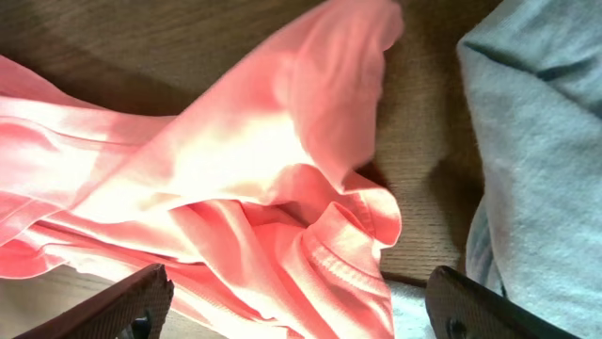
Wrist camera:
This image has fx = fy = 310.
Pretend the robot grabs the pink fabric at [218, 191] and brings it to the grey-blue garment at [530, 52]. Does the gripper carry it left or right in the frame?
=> right
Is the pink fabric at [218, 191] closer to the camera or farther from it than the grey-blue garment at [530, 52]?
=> farther
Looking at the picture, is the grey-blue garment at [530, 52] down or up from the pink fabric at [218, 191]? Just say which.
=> up
